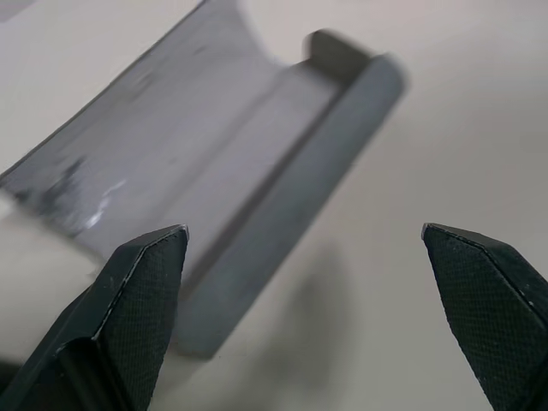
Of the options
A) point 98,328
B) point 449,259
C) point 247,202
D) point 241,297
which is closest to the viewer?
point 98,328

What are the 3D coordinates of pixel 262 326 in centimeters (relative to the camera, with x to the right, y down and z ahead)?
(-0.6, 5.0, 13.9)

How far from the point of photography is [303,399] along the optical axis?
12.4cm

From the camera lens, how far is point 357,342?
0.130 m

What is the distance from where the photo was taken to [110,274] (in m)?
0.066

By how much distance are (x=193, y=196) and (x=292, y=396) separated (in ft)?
0.336

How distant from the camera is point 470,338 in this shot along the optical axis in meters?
0.078

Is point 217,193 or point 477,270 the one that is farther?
point 217,193

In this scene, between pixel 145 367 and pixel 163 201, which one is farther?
pixel 163 201

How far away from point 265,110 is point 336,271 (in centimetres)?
10.3

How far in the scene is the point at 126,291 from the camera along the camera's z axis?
6.3 cm

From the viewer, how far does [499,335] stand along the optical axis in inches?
2.64

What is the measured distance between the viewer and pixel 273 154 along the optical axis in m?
0.179

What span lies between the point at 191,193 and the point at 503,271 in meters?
0.141

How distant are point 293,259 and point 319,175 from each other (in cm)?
4.0

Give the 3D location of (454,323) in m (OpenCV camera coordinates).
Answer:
(0.046, 0.030, 0.086)

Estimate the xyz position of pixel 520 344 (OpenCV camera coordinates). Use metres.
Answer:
(0.045, 0.025, 0.061)

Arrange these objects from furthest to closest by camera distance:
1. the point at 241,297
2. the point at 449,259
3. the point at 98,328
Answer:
the point at 241,297
the point at 449,259
the point at 98,328

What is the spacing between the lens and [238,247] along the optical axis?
0.411 ft

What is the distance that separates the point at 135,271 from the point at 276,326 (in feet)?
0.279

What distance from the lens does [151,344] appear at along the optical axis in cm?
7.2
